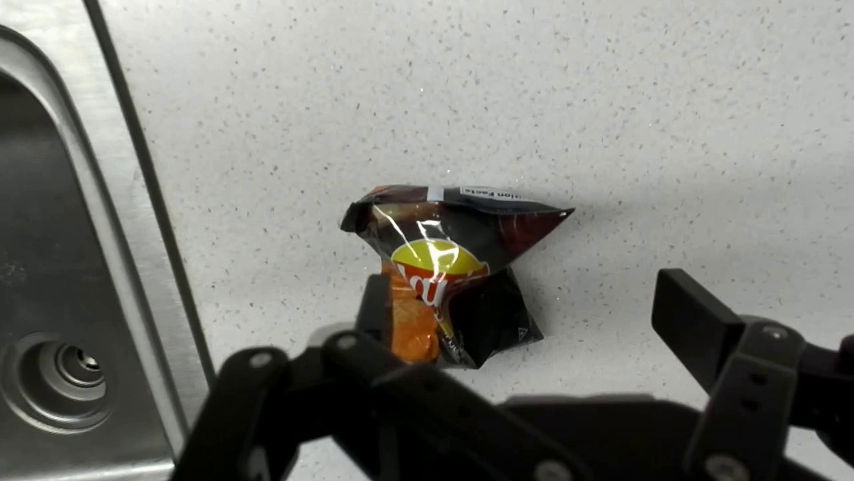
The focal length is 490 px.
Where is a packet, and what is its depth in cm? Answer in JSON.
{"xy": [446, 234], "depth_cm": 24.6}
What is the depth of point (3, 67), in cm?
28.4
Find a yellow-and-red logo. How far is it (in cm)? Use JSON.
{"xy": [437, 264], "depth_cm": 24.6}
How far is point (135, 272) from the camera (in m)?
0.32
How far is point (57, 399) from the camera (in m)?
0.52
